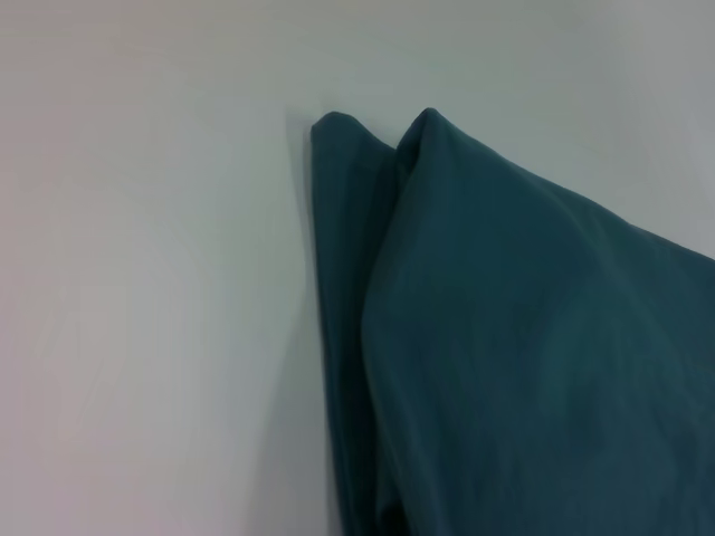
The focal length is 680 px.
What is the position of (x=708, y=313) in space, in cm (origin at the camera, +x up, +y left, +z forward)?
(-2.4, -21.3, 40.8)

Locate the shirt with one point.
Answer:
(536, 357)

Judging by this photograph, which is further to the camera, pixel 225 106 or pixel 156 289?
pixel 225 106

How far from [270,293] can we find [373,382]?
0.157 feet

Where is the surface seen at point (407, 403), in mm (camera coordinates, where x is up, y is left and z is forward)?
(-46, -20, 239)

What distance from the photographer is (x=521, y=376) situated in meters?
0.279

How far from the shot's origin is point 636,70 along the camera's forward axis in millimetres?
607

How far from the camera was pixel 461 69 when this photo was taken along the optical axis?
416mm

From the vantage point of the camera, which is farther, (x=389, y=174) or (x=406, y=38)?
(x=406, y=38)

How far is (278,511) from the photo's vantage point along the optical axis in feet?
0.641

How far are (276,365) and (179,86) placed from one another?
12.3 cm

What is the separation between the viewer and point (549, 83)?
18.95 inches

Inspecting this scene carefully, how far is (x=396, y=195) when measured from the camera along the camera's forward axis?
0.304 meters

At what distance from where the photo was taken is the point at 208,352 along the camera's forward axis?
0.212 m

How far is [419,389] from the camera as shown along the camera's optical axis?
9.65 inches

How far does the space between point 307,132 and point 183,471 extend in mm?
165

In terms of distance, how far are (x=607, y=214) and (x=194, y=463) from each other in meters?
0.304

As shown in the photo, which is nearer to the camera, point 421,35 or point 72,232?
point 72,232
